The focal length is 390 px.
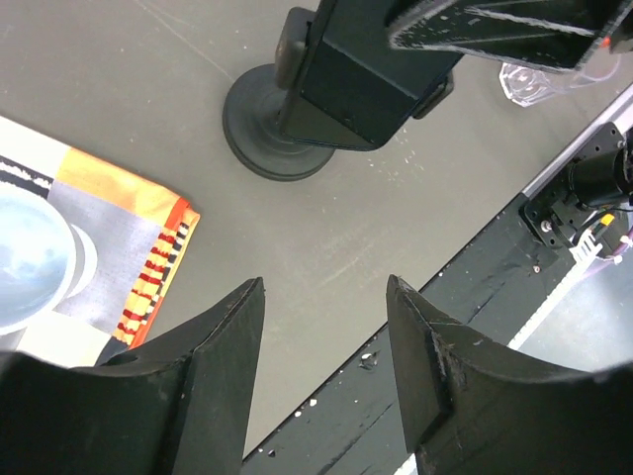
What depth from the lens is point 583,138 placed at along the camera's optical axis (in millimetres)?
494

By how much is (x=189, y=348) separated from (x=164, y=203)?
0.265 metres

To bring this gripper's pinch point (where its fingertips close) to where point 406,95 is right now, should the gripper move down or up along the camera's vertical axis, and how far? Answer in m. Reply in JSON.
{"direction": "up", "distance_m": 0.097}

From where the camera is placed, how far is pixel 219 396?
3.52 inches

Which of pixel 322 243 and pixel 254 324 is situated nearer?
pixel 254 324

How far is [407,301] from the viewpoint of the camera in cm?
11.5

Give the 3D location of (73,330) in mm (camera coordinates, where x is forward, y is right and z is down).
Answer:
(306, -198, 73)

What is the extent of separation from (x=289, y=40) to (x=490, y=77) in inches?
14.02

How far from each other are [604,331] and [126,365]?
22.42 inches

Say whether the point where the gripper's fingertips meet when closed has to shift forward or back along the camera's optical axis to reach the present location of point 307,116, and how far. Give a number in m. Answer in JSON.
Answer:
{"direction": "forward", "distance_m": 0.094}

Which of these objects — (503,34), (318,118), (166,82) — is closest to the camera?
(503,34)

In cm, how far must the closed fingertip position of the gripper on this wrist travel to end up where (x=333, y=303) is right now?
23.3

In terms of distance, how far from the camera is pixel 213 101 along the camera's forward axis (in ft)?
1.171

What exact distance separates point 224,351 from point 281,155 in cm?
29.2

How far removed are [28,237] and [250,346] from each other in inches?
9.54

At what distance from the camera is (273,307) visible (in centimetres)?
36.0

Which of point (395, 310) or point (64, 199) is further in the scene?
point (64, 199)

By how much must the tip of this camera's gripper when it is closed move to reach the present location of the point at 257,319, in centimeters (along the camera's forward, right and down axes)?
(-1.5, -2.3, 0.9)

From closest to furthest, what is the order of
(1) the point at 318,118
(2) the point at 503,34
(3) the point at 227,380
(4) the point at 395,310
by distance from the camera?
(3) the point at 227,380 < (4) the point at 395,310 < (2) the point at 503,34 < (1) the point at 318,118

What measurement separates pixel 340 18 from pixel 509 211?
13.91 inches

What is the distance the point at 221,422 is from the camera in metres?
0.090

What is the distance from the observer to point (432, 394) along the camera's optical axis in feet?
0.271

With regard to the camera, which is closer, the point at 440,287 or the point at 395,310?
the point at 395,310

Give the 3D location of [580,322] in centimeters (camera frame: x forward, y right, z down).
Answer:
(46.5, 31.4, 10.2)

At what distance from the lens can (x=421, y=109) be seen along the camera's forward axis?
22.3cm

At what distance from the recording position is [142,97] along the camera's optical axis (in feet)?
1.109

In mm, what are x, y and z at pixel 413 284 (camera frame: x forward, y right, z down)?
(406, 97, 49)
